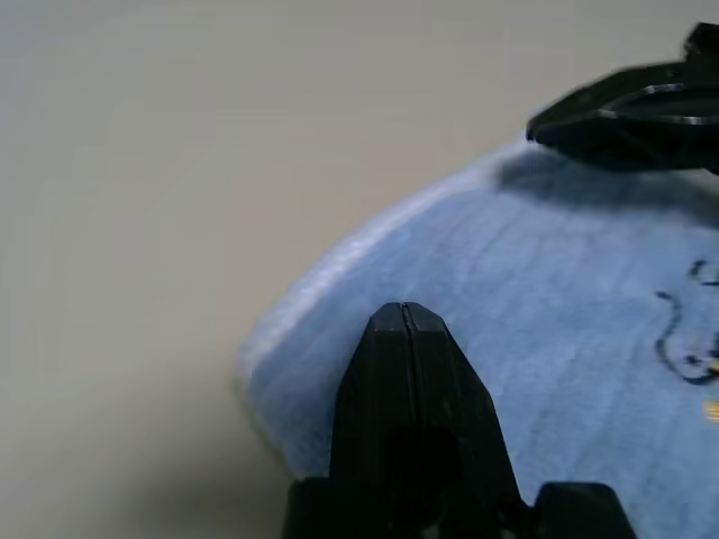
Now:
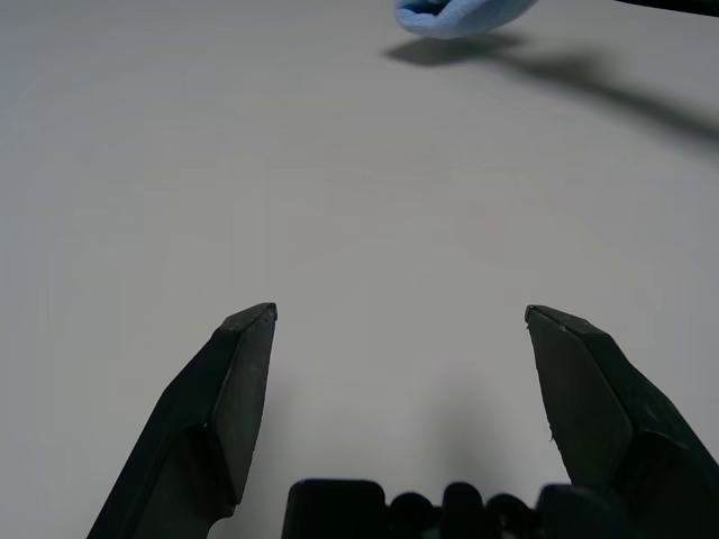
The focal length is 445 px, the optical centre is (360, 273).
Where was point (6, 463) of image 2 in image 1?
out of view
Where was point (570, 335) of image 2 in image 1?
on the gripper
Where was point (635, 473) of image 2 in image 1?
on the gripper
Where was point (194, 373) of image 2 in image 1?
on the gripper
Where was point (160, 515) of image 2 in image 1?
on the gripper
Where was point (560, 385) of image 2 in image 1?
on the gripper
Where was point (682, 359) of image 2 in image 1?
out of view
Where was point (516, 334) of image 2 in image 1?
out of view
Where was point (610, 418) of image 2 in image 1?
on the gripper
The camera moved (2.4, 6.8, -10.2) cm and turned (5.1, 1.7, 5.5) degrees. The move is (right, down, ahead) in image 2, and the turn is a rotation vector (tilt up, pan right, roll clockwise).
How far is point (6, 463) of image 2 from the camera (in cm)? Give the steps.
In image 1: out of view, so can't triangulate
Depth by eye ≈ 15.2 cm
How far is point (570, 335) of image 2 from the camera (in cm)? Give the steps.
In image 1: it moves with the camera, so can't triangulate
Depth by eye ≈ 9.8 cm
